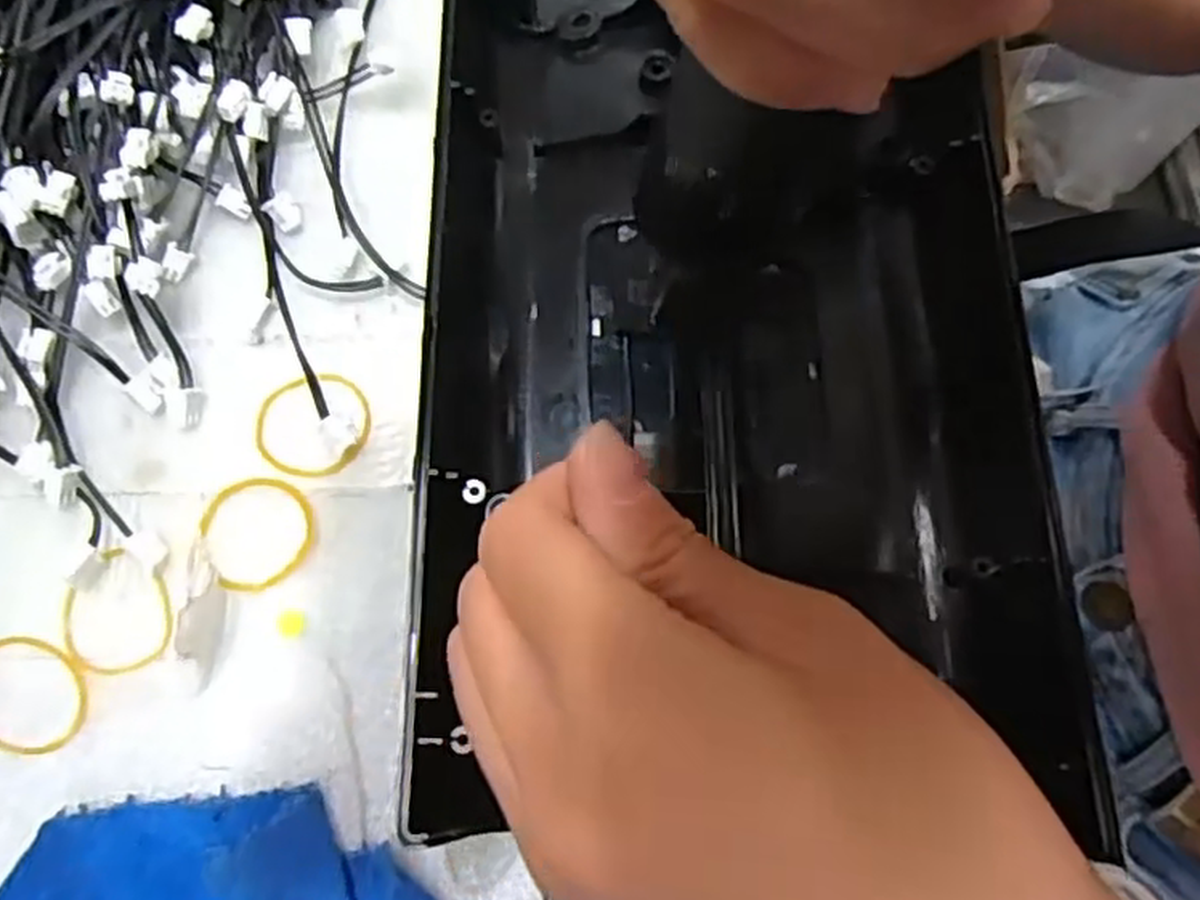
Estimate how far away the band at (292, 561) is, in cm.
23.9
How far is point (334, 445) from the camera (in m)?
0.243
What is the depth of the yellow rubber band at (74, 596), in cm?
22.8
